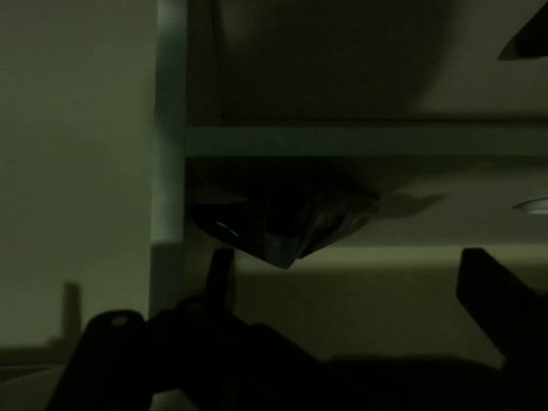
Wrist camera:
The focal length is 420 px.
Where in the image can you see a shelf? (416, 141)
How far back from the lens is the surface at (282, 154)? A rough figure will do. Approximately 0.17 m
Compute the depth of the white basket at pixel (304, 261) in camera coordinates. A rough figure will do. Not in this picture
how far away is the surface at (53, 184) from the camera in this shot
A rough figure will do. Approximately 0.56 m
